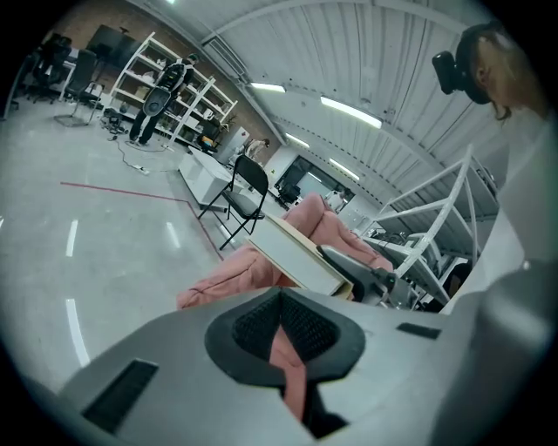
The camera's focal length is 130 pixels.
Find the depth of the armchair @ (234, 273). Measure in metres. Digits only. 0.236
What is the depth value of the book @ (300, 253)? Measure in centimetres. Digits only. 17.5
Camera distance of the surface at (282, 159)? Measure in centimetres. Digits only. 501.8
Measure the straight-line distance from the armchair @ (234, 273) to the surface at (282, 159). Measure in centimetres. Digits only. 547.0
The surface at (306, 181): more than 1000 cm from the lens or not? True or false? False
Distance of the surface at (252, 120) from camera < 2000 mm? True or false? False
